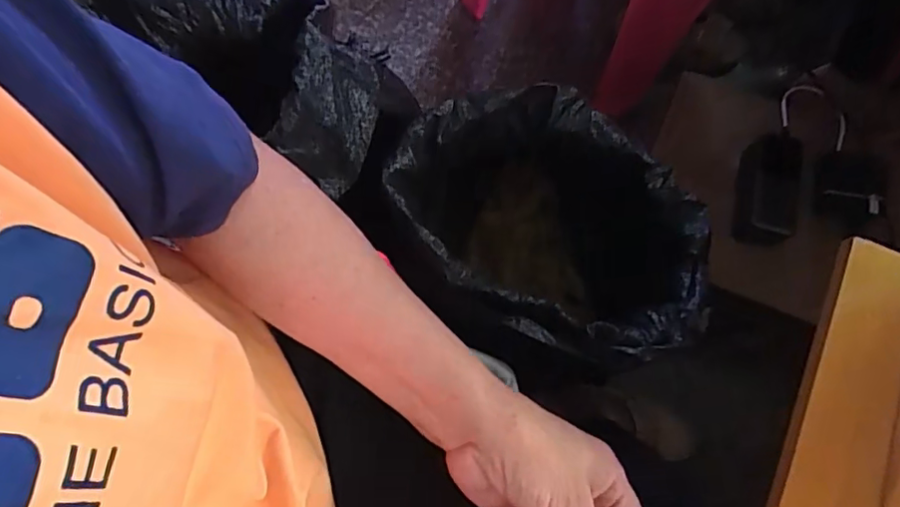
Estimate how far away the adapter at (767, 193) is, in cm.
69.9
